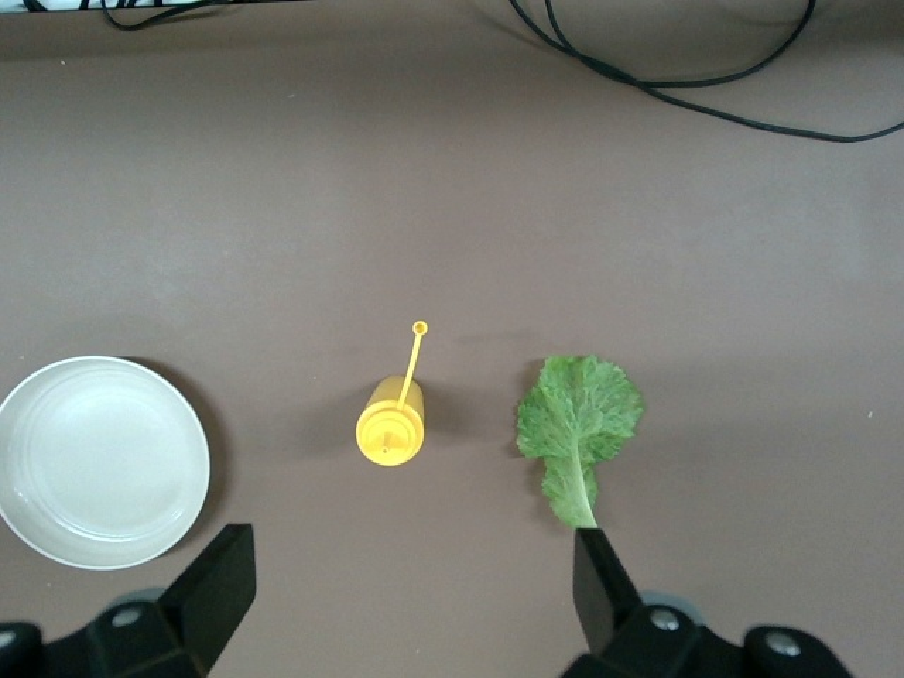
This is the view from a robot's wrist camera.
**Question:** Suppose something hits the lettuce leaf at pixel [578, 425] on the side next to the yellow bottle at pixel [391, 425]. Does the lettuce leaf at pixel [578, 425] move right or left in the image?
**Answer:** right

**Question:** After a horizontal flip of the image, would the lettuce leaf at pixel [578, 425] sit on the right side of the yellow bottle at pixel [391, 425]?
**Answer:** no

